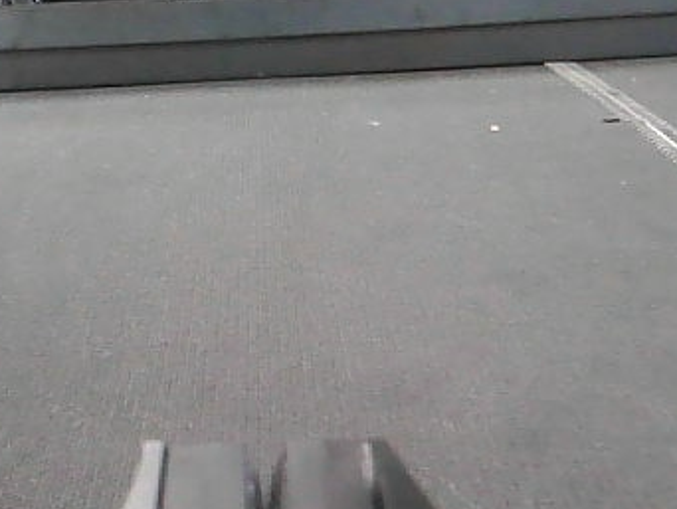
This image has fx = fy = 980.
- Tell me the distance from the camera to the surface at (383, 133). Roughly is fine. Reply in plain English.
- The surface at (383, 133) sits about 30 inches away.
- Which is more close to camera, the surface at (656, 125) or the surface at (458, 256)? Reply in plain English.
- The surface at (458, 256) is closer.
- what is distance of the surface at (410, 319) to the camera
Roughly is fine. Reply in plain English.
- Approximately 19 inches.
- Determine whether the surface at (361, 129) or the surface at (210, 226) is closer to the camera. Reply in plain English.
- The surface at (210, 226) is nearer the lens.
- Looking at this photo, what's the depth of the surface at (8, 161)? Roughly is fine. Reply in plain English.
- The surface at (8, 161) sits about 28 inches away.
- How far apart, point to point, are the surface at (410, 319) and the surface at (361, 129)? Roughly is fine. Reply in plain English.
- roughly 12 inches
- What's the length of the vector from the surface at (8, 161) to the surface at (458, 256)? Roughly is fine. Reply in plain English.
- ~14 inches
